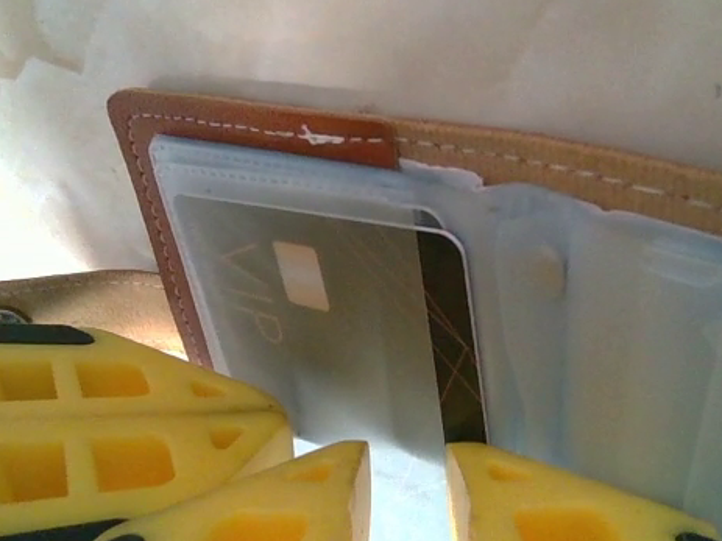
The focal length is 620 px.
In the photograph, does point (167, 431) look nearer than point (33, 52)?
Yes

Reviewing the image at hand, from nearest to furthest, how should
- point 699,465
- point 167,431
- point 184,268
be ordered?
point 699,465 → point 167,431 → point 184,268

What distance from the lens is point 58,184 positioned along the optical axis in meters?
0.145

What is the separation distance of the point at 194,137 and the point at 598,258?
0.218 ft

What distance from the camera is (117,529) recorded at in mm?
70

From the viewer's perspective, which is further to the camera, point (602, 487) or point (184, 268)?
point (184, 268)

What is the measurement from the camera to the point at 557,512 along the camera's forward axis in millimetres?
70

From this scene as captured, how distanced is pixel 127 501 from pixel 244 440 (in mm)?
21

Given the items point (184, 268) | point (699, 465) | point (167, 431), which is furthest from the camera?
point (184, 268)

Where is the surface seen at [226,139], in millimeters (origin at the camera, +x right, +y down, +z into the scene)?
(-21, -20, 96)

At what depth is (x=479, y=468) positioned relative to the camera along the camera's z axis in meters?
0.080

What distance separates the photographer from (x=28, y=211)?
162mm

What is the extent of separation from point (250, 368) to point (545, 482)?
0.064 m

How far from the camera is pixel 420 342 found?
9.0cm

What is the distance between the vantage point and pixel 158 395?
0.101 meters

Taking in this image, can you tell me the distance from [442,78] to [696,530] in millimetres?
57

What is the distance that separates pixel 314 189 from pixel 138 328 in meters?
0.079

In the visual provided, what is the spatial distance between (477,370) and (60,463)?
0.057 meters

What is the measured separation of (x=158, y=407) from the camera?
0.098m

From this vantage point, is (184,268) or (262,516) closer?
(262,516)

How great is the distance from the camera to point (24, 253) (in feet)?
0.586

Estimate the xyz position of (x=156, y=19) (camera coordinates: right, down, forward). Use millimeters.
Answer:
(-32, -39, 96)

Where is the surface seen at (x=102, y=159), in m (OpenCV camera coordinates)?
(-0.053, -0.023, 0.128)
